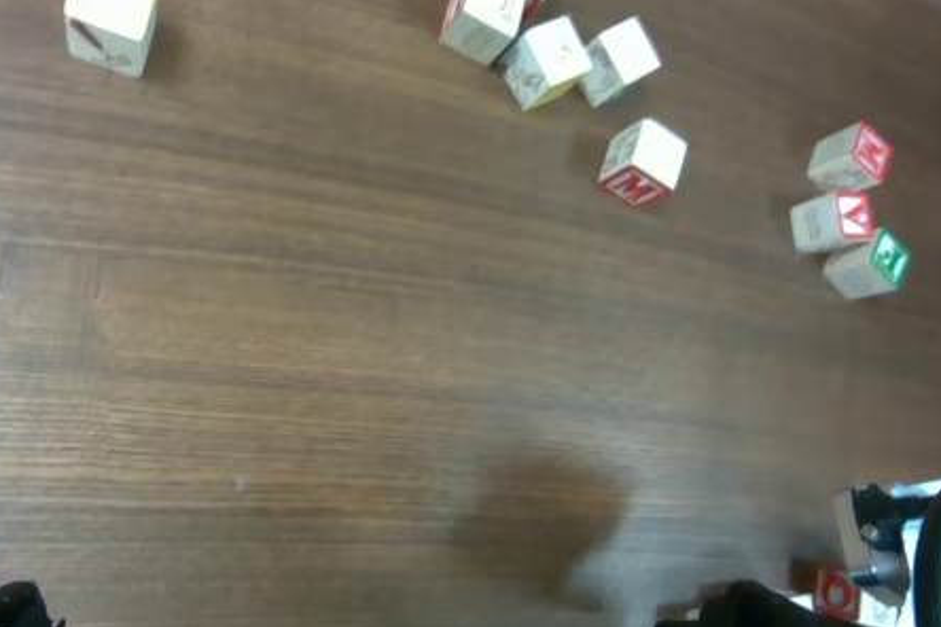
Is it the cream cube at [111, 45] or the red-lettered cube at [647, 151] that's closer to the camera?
the cream cube

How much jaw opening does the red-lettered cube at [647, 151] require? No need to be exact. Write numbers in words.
four centimetres

